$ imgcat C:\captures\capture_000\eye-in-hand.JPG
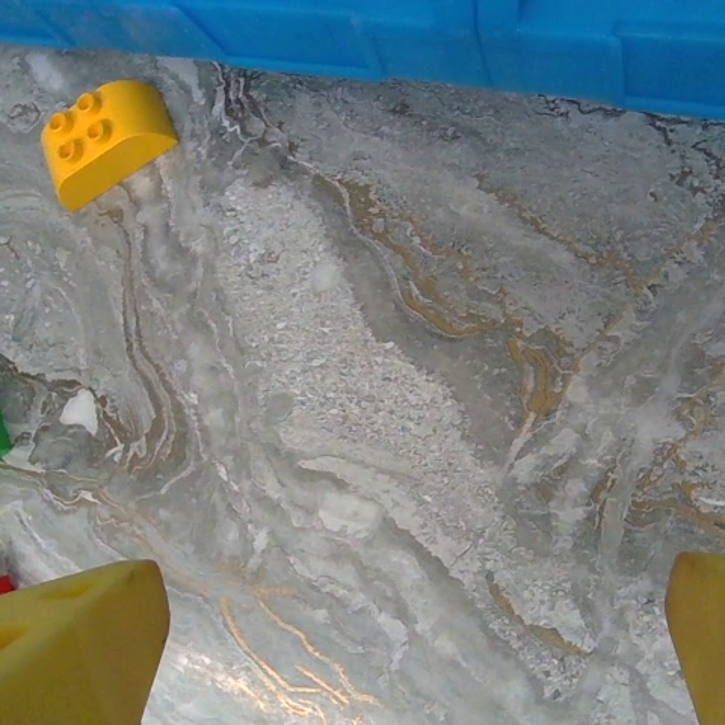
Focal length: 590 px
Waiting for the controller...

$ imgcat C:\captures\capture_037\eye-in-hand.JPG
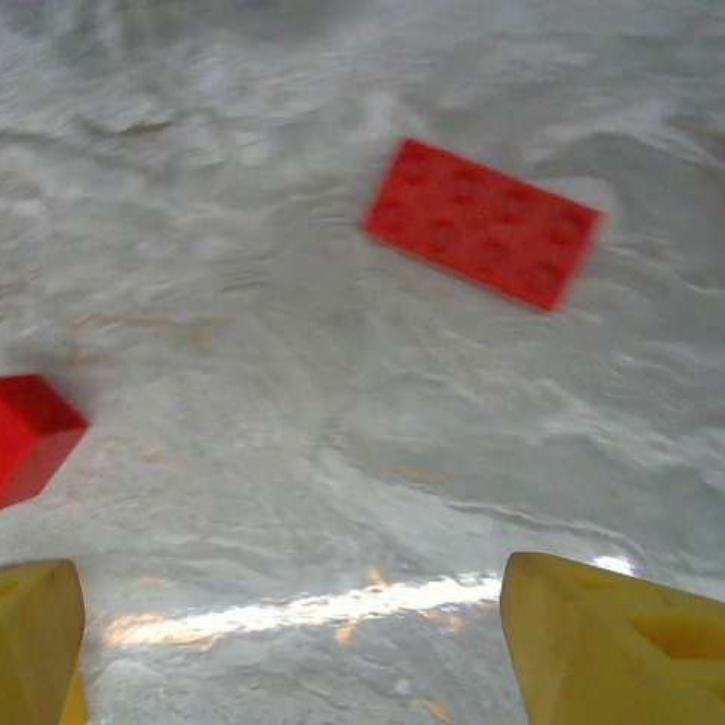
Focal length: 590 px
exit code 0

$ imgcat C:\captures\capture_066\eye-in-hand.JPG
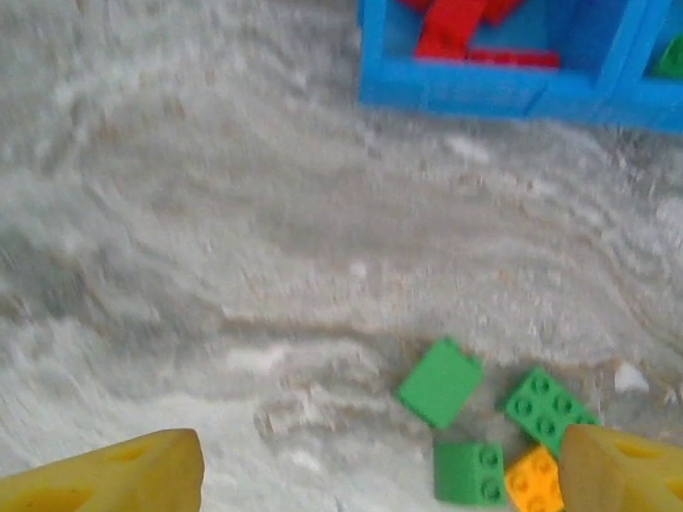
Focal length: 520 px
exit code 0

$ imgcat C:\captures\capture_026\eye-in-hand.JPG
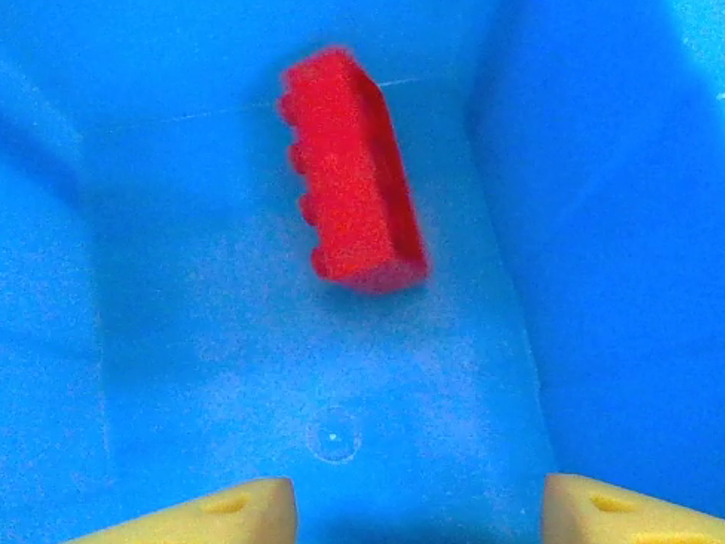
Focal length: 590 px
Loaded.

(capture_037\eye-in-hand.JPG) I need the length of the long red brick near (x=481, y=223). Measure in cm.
It measures roughly 6.4 cm.
